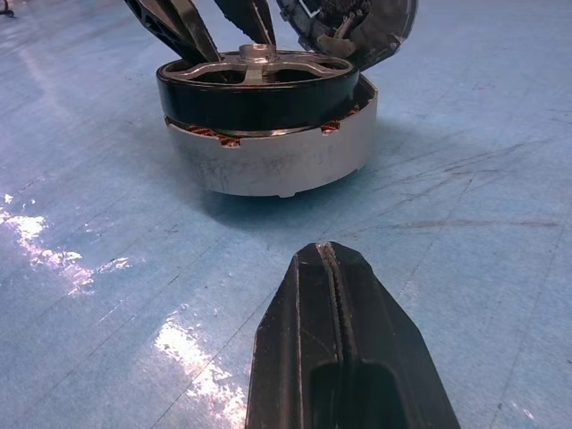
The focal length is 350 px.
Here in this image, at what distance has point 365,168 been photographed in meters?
0.166

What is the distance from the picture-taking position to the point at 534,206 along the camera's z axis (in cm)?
13.4

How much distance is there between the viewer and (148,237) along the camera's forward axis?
0.156 metres

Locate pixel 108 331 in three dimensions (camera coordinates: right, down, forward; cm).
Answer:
(-6.1, 4.1, 12.4)

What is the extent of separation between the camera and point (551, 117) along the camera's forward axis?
17.1 cm

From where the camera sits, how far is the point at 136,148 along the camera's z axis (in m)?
0.214

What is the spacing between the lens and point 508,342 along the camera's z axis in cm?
10.1

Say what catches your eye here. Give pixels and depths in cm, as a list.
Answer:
- motor housing (273,161): 13.1 cm

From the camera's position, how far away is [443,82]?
212 mm

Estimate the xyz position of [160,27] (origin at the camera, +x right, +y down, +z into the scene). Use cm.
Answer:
(-5.3, -8.2, 15.3)

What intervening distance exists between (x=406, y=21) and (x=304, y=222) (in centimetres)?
8.3

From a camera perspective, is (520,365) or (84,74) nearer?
(520,365)

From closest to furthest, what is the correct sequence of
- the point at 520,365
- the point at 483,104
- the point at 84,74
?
1. the point at 520,365
2. the point at 483,104
3. the point at 84,74

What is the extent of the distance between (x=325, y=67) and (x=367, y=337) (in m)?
0.116

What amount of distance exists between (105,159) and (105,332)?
4.81 inches

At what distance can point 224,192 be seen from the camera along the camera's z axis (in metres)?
0.143

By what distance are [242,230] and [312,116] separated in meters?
0.055

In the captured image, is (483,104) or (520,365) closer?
(520,365)
